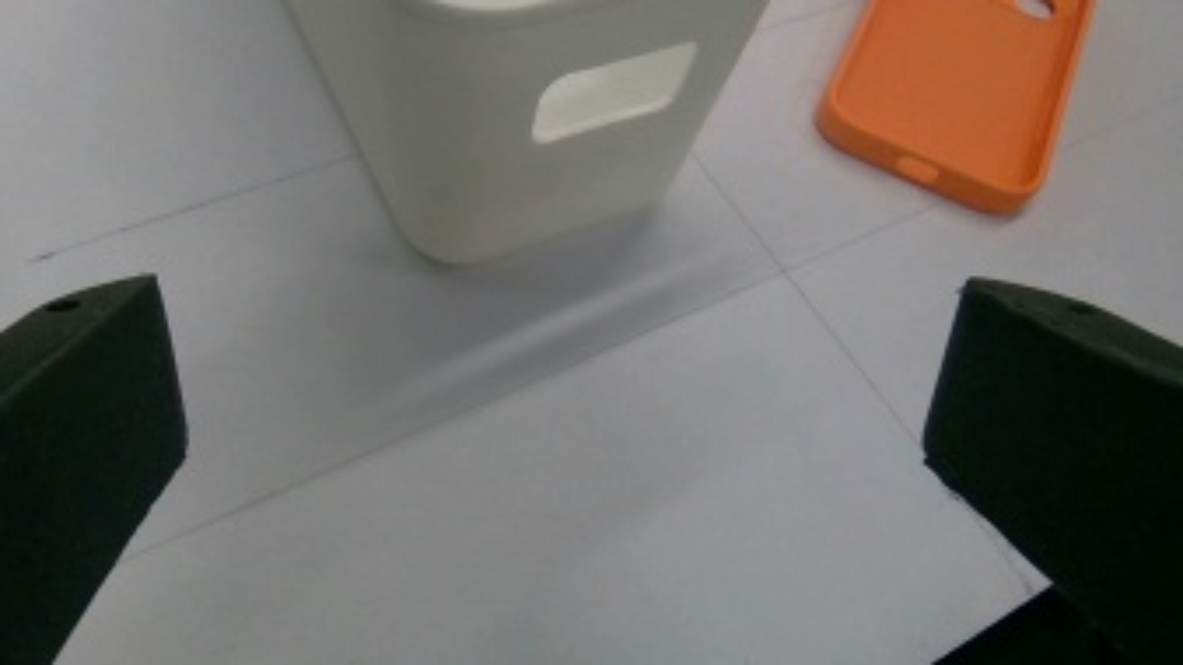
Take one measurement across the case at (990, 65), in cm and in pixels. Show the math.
Actual size ≈ 7.7 cm
Edges: (858, 28), (1070, 88)
Size in pixels = √((1070 − 858)² + (88 − 28)²) = 220 px
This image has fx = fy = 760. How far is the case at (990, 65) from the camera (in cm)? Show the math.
Depth = focal length × actual size / size in pixels = 760 × 7.7 / 220 = 26.6 cm
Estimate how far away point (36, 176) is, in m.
0.221
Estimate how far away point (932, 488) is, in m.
0.203
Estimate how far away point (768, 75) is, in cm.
27.1
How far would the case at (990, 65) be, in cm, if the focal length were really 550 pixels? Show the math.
Depth = focal length × actual size / size in pixels = 550 × 7.7 / 220 = 19.2 cm
